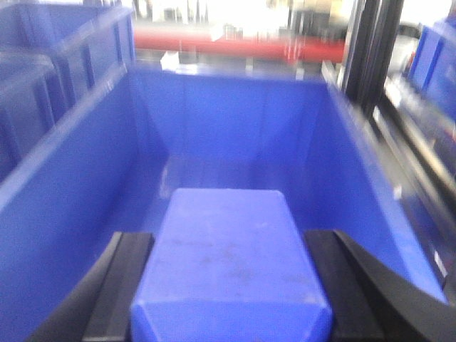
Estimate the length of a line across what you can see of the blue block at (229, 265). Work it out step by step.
Actual size: about 3.9 cm
Opposite edges: (147, 265), (312, 265)
Size in pixels = 312 - 147 = 165 px
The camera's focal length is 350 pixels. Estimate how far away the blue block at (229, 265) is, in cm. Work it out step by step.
Distance from the camera = focal length * actual size / size in pixels = 350 * 3.9 / 165 = 8.3 cm
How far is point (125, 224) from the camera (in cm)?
51.2
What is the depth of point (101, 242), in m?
0.48
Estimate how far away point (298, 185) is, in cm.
60.6
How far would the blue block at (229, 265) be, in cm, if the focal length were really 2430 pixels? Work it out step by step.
Distance from the camera = focal length * actual size / size in pixels = 2430 * 3.9 / 165 = 57.4 cm
